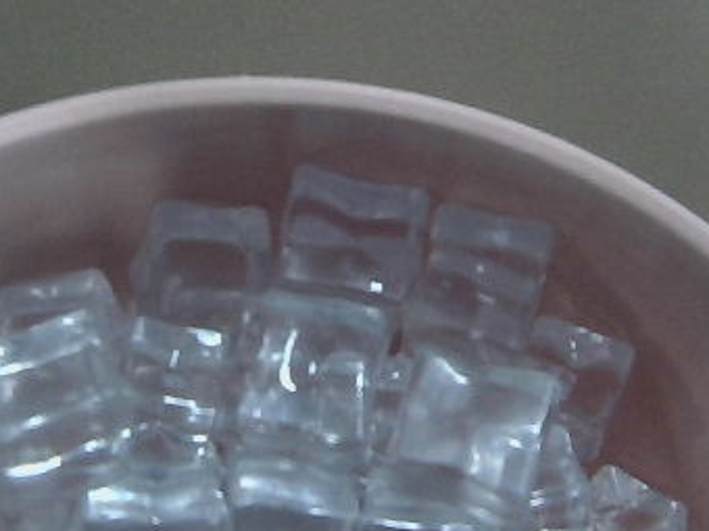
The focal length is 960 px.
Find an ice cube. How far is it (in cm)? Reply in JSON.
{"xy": [353, 232], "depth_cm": 16.8}
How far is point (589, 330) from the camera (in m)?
0.176
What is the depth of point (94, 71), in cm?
22.0
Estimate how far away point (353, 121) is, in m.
0.131
